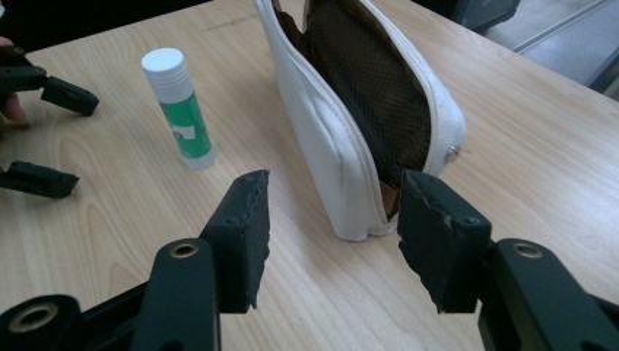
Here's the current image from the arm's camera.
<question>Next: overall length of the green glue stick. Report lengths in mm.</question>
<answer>97mm.</answer>
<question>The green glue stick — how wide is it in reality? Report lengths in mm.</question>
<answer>23mm, roughly.</answer>
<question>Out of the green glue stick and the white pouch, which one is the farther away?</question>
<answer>The green glue stick is more distant.</answer>
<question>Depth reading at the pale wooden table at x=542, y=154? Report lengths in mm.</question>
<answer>Close to 280mm.</answer>
